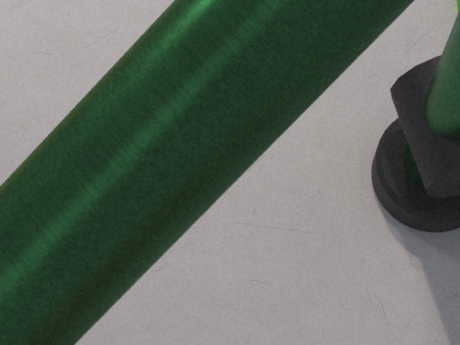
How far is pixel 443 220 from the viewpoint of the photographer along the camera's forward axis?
2.509 ft

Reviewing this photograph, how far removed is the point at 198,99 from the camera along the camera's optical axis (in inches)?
12.07

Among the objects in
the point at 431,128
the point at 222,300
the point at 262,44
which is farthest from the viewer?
the point at 222,300

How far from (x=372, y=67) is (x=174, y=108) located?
564mm

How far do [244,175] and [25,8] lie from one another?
0.249 metres

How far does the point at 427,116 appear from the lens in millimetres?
684

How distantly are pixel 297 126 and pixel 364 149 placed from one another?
59 millimetres

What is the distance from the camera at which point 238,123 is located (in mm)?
311

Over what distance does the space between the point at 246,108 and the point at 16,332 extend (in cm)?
10.5

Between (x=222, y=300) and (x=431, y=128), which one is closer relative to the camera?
(x=431, y=128)

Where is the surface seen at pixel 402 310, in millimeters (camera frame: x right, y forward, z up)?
(134, 771, -108)

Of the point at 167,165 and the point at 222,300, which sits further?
the point at 222,300

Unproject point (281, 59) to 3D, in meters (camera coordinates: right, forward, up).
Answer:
(0.016, 0.304, 0.035)

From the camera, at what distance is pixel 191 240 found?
793 mm

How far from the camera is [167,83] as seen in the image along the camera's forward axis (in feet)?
1.012

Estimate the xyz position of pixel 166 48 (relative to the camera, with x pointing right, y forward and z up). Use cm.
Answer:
(-2.0, 31.2, 3.9)

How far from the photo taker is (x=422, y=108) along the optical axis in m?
0.693

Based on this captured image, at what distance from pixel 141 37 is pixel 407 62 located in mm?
556

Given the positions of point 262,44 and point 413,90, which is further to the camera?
point 413,90

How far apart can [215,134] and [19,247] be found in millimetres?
74

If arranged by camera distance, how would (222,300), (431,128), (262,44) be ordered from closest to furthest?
(262,44)
(431,128)
(222,300)

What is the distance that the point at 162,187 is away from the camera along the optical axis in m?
0.313

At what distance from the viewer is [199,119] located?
30.8 cm
